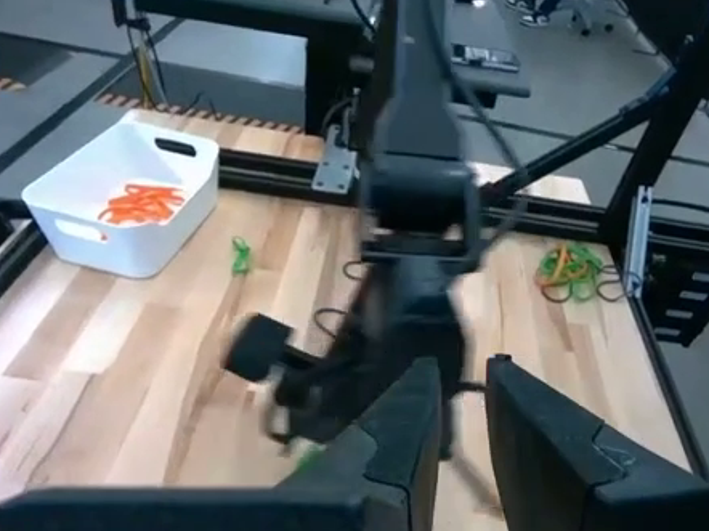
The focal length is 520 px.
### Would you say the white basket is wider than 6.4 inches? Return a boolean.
true

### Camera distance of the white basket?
26.3 inches

